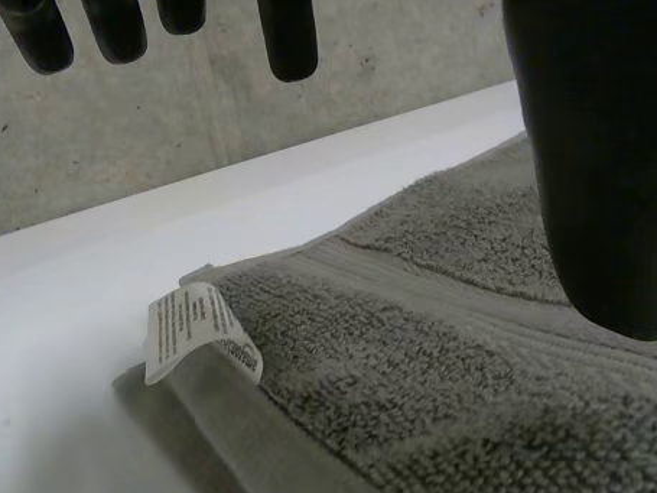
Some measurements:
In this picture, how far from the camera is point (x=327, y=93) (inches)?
About 27.0 inches

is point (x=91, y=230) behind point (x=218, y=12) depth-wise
No

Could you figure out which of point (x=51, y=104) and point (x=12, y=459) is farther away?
Point (x=51, y=104)

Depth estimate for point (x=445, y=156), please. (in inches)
About 20.2 inches

